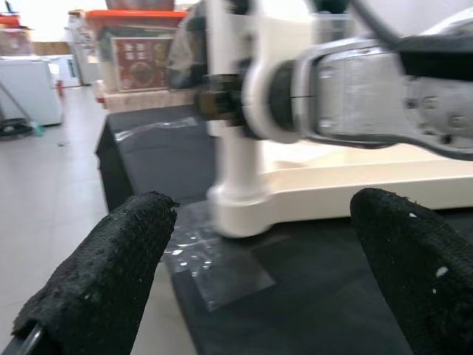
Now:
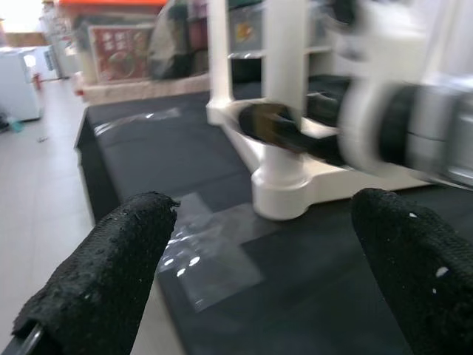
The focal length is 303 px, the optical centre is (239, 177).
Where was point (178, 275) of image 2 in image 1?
[193, 276]
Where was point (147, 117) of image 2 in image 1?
[165, 125]
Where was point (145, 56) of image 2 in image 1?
[164, 66]
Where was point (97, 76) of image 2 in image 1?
[118, 84]
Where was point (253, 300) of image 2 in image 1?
[263, 303]
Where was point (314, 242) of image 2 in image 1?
[323, 250]
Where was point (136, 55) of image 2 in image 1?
[155, 65]
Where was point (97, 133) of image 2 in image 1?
[117, 139]
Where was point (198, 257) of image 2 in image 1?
[212, 260]
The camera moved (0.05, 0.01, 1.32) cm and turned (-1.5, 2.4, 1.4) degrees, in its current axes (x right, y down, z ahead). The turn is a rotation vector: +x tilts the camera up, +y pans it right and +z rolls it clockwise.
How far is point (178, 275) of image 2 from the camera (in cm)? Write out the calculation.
In image 1: (193, 276)
Lens distortion: small
With the camera's turn undone = (193, 276) rotated by (1.5, -2.4, -1.4) degrees = (183, 269)
Parallax in y = 269 - 275 = -6 px, too small to triangulate
Estimated depth ≈ 22.6 cm
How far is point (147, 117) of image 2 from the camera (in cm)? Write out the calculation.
In image 1: (165, 125)
Lens distortion: small
With the camera's turn undone = (165, 125) rotated by (1.5, -2.4, -1.4) degrees = (150, 118)
Parallax in x = 150 - 147 = 3 px, too small to triangulate
Estimated depth ≈ 61.4 cm
